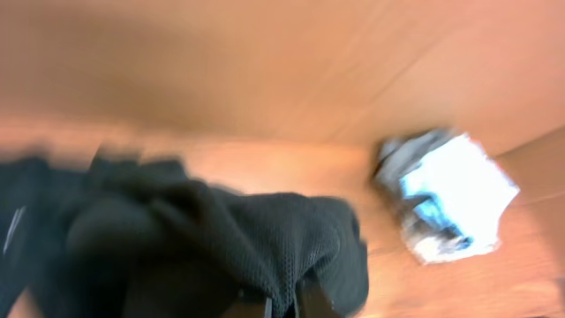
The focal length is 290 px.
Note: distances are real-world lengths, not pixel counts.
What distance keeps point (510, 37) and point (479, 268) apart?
0.533 metres

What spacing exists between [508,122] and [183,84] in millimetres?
778

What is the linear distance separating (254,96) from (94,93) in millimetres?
245

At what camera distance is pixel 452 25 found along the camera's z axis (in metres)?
0.389

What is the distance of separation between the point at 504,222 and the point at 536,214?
0.152 meters

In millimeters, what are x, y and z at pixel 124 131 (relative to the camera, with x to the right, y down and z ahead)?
(-288, -51, 515)

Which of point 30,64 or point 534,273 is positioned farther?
point 534,273

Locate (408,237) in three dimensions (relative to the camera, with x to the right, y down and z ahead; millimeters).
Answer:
(283, 176, 648)

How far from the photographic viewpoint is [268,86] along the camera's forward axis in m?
0.467

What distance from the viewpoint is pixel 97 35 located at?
0.336 metres

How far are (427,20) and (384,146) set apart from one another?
38.1 centimetres

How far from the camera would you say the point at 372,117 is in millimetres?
613

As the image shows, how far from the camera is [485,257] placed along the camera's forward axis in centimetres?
71.1

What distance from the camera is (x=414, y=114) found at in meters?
0.621

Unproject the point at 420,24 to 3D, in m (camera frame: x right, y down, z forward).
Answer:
(0.183, -0.180, 0.379)

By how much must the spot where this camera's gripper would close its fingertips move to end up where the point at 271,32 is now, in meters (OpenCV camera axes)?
(-0.015, -0.195, 0.268)

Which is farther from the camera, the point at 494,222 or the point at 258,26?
the point at 494,222

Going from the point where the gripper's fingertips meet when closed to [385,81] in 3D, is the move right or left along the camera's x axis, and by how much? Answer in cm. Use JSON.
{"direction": "right", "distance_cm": 17.7}

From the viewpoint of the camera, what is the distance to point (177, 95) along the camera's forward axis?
0.463 metres

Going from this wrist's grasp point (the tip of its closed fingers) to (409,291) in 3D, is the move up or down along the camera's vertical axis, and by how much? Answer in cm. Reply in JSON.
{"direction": "down", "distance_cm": 23.8}

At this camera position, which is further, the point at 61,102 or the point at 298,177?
the point at 298,177

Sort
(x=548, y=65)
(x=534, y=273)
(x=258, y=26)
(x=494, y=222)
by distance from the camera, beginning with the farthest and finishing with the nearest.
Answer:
(x=534, y=273)
(x=494, y=222)
(x=548, y=65)
(x=258, y=26)

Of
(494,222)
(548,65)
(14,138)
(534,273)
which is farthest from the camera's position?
(534,273)

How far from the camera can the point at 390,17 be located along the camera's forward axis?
36.2cm

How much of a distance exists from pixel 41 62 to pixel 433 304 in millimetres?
791

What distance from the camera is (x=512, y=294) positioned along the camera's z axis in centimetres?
68.8

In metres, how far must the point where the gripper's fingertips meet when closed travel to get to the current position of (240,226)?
0.022
